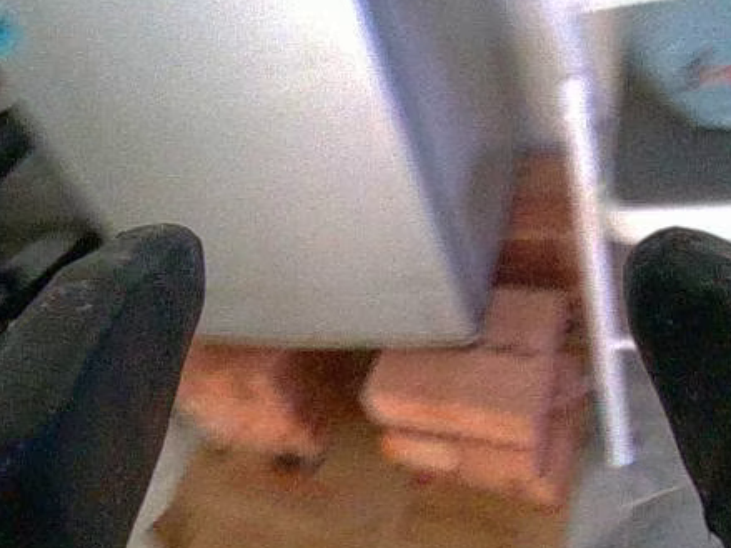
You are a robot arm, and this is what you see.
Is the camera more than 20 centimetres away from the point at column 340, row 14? yes
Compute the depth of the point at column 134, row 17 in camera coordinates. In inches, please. 24.7 inches
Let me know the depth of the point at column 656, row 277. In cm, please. 9.1 centimetres
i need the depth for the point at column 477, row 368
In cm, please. 84.1 centimetres
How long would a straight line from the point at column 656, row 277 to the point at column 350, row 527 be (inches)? 36.4 inches
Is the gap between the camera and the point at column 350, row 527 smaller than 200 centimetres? yes
